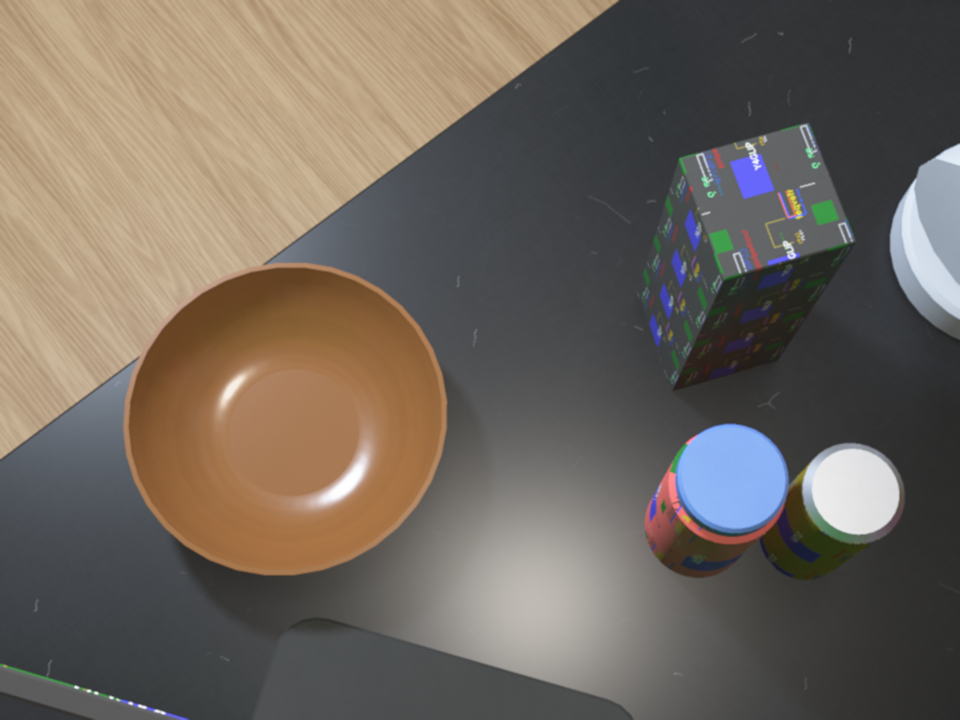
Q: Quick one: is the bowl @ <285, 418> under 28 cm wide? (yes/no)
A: Yes
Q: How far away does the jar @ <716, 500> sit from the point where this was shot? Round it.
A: Roughly 77 cm from the viewpoint.
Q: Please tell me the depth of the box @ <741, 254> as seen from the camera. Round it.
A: That's 74 cm.
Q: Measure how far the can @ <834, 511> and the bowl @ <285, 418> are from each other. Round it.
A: Just about 34 cm.
